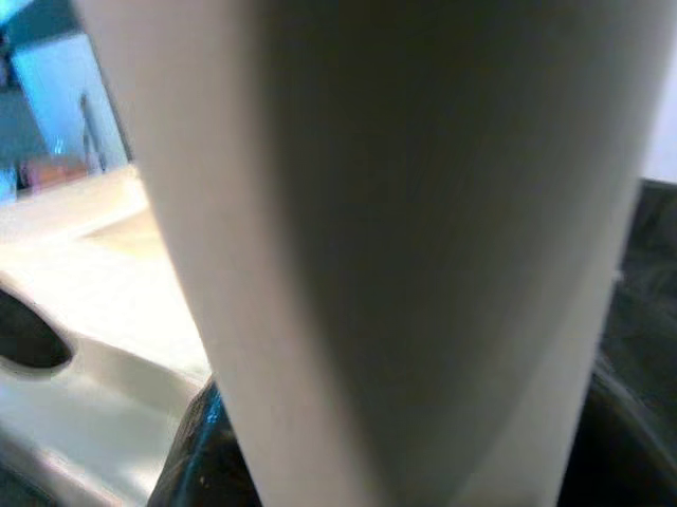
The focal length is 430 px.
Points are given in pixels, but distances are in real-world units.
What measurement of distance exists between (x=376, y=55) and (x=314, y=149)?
1.1 centimetres

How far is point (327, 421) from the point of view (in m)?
0.058

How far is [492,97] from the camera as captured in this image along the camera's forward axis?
0.044 m

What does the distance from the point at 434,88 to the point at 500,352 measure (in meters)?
0.033

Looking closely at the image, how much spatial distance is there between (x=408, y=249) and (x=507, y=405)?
28mm

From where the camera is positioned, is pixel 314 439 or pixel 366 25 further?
pixel 314 439

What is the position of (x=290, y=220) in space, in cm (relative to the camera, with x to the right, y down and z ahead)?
(-0.5, -0.3, 4.7)

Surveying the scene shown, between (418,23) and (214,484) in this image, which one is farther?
(214,484)

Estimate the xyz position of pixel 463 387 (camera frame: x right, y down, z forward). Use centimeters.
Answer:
(1.6, 1.8, 5.5)

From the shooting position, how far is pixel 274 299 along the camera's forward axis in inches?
2.03

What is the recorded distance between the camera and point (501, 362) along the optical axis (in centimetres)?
5.5

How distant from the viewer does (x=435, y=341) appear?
0.052 m

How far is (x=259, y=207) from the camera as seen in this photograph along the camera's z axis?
0.155ft

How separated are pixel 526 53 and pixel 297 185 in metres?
0.026

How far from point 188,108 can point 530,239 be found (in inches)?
1.65

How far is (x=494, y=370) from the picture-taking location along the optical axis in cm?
5.5

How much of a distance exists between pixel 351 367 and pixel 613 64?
0.046 meters

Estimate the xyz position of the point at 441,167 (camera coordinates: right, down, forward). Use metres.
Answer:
(0.011, -0.008, 0.044)

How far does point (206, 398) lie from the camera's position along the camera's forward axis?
6.8 cm

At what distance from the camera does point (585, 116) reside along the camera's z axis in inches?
1.92
